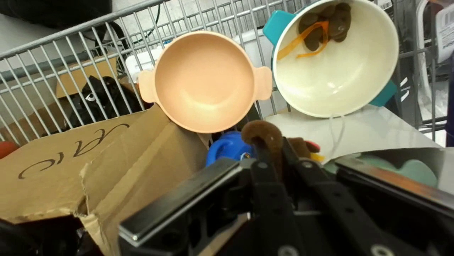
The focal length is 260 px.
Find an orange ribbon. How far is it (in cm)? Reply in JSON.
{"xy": [296, 43], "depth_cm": 29.7}
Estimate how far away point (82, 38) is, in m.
0.348
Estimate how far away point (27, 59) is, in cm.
76.1
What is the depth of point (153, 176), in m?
0.253
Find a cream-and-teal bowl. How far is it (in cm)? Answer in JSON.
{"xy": [337, 78], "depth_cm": 31.8}
